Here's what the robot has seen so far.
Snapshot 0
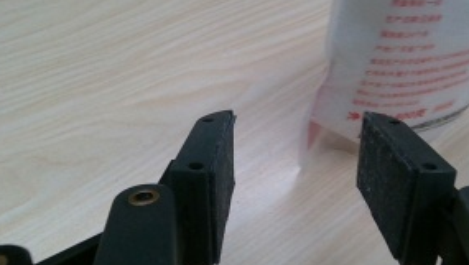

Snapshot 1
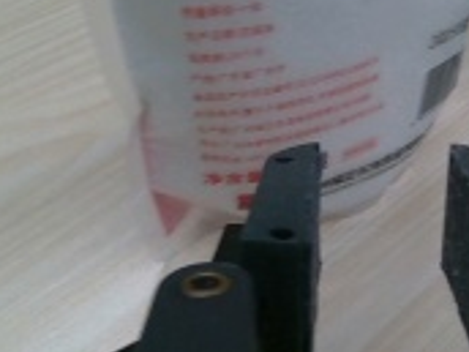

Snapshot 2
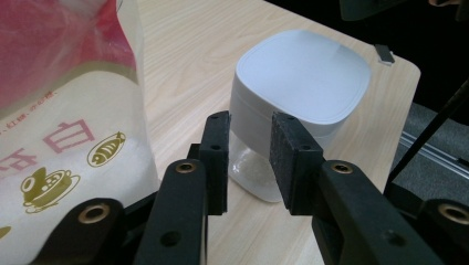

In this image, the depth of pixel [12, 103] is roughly 6.6 centimeters.
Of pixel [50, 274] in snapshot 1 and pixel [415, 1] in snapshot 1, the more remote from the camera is pixel [50, 274] in snapshot 1.
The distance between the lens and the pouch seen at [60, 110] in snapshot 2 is 7.7 centimeters.
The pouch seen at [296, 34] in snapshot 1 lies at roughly 14.1 centimeters from the camera.
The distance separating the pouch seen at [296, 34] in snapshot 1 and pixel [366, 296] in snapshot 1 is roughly 9.1 centimeters.
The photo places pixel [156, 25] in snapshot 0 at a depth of 25.6 centimeters.
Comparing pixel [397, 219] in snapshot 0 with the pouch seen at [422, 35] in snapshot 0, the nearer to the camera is pixel [397, 219] in snapshot 0.
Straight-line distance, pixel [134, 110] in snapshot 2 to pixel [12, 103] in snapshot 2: 4.2 centimeters.
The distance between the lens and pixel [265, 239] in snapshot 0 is 15.6 centimeters.
